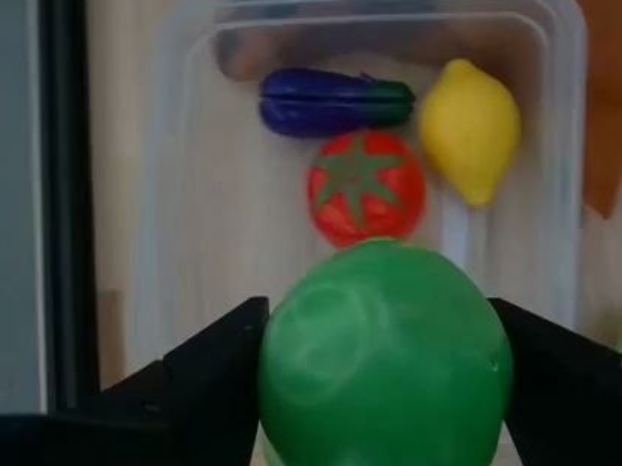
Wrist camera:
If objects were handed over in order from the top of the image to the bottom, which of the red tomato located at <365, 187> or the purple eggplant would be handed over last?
the red tomato
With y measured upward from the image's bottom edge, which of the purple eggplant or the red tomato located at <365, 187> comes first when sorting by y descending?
the purple eggplant
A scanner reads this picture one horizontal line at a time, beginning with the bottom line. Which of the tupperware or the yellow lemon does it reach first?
the yellow lemon
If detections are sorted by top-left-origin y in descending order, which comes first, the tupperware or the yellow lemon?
the yellow lemon
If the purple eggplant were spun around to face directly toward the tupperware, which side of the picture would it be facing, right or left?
right
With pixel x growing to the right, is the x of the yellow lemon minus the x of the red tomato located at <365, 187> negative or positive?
positive
